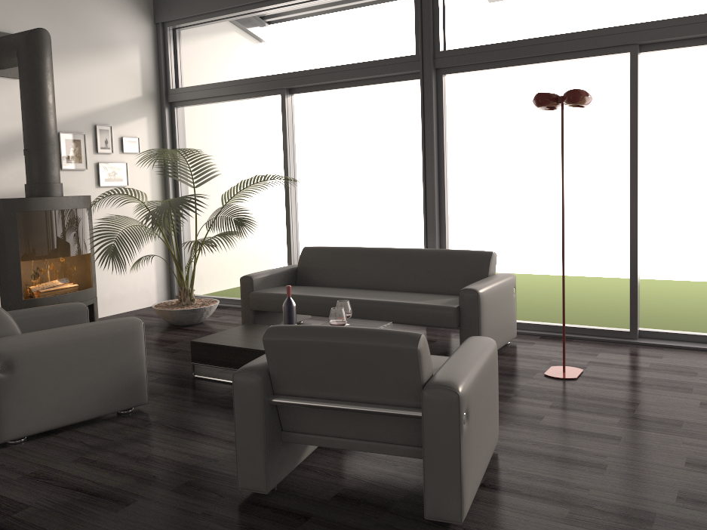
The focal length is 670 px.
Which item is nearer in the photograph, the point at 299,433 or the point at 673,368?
the point at 299,433

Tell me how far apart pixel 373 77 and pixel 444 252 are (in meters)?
1.81

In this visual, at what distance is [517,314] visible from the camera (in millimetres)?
6276

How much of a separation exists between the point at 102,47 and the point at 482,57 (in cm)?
381

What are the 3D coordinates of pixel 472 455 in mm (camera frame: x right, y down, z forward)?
(449, 717, 2557)

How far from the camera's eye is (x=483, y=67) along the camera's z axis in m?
5.46

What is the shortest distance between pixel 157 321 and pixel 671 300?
5.10 meters

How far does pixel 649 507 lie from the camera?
2.60 meters

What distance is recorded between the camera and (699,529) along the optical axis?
243 cm

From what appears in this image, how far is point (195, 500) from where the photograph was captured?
2766mm

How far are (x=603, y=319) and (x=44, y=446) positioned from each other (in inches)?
179

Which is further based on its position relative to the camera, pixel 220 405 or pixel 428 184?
pixel 428 184

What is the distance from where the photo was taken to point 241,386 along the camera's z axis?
8.87 ft

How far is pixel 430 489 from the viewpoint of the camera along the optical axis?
2.47m

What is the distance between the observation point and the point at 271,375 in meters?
2.72

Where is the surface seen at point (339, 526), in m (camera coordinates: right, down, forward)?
(-0.05, 0.97, 2.53)

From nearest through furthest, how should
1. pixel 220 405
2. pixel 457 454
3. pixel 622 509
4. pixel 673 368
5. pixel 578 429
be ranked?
pixel 457 454 → pixel 622 509 → pixel 578 429 → pixel 220 405 → pixel 673 368

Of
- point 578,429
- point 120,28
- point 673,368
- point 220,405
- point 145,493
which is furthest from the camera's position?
point 120,28

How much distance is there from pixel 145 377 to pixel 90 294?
2302 millimetres

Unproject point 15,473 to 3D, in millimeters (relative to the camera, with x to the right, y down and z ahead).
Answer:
(-1542, 950, 3083)

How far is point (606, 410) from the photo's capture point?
3.67 metres

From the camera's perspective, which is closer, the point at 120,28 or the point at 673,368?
the point at 673,368

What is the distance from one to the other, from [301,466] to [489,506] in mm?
871
